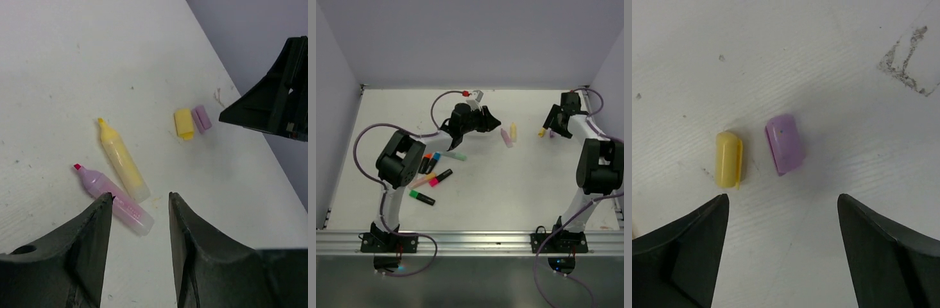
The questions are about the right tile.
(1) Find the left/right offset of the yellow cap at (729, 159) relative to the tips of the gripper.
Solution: left 40 millimeters
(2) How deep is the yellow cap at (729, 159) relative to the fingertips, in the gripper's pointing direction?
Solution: 37 millimeters
